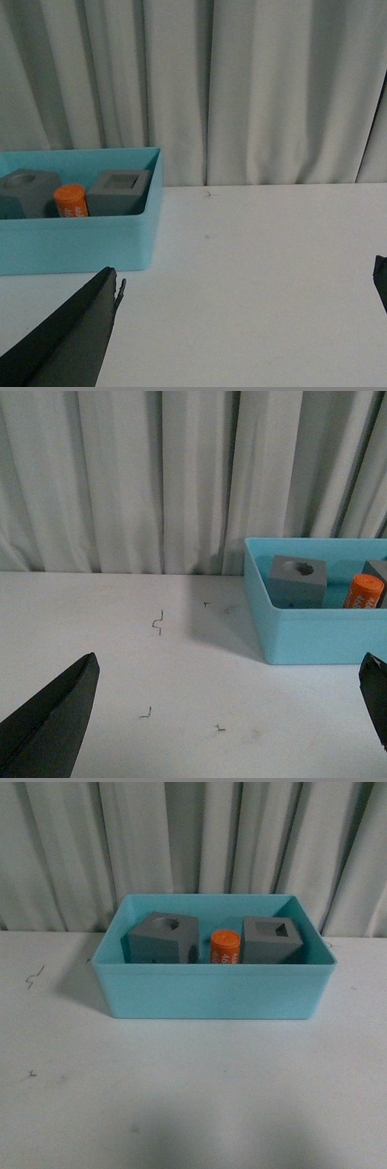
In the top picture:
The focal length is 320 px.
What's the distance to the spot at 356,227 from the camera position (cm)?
It's 55.2 centimetres away.

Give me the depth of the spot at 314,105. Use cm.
Around 59.8 centimetres.

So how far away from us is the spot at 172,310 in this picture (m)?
The camera is 0.415 metres from the spot at 172,310.

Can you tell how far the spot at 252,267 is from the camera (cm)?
47.7 centimetres or so.

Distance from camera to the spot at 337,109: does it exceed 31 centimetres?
Yep.

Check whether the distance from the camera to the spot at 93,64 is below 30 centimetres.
Nope.

